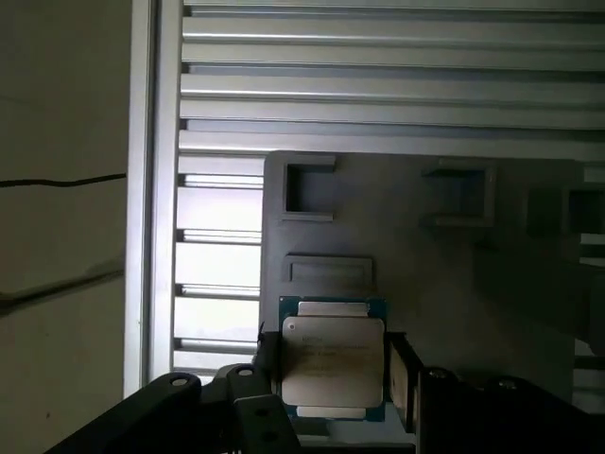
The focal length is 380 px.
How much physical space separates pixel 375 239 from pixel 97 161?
108.1 cm

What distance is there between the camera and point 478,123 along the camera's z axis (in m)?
0.26

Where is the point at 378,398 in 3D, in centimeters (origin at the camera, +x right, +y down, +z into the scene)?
(3.1, 6.9, 15.3)

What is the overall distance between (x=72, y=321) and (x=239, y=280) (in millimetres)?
1095

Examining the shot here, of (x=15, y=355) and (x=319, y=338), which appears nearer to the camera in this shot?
(x=319, y=338)

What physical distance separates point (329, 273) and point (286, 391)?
10.3 cm

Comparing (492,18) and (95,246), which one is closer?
(492,18)

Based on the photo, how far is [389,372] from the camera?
0.15 metres

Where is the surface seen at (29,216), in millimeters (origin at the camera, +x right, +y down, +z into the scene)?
(-818, -46, 1104)

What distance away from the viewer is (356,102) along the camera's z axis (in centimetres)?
26.0

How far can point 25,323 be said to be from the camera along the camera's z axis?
112.2 centimetres

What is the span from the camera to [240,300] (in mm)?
268

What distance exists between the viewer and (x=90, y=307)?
1.11 m

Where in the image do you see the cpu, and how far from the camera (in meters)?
(331, 363), 0.154 meters

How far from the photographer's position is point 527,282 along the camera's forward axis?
0.628 feet

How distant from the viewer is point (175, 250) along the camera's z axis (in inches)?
10.57

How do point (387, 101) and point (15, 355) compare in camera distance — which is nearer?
point (387, 101)
